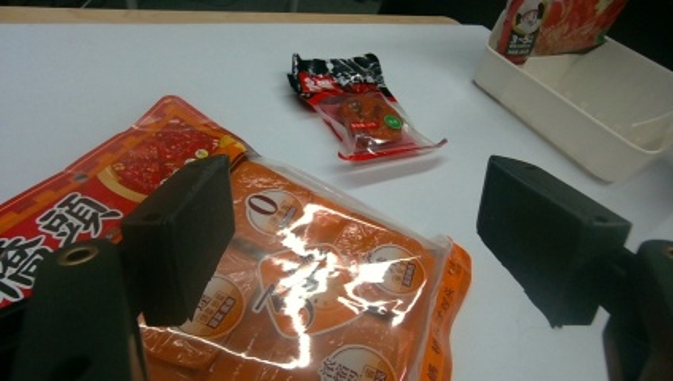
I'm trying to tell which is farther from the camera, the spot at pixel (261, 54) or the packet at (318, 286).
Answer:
the spot at pixel (261, 54)
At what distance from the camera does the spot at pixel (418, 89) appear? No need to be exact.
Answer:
about 0.41 metres
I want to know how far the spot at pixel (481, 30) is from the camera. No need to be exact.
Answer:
about 0.64 metres
